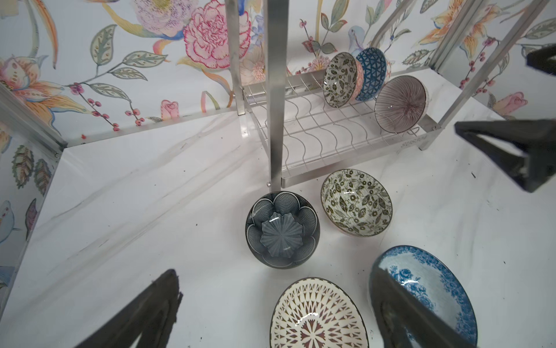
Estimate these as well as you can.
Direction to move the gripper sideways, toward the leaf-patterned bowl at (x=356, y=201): right.
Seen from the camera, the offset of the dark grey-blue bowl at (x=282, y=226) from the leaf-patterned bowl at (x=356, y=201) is 14.3 centimetres left, 3.8 centimetres down and 2.9 centimetres back.
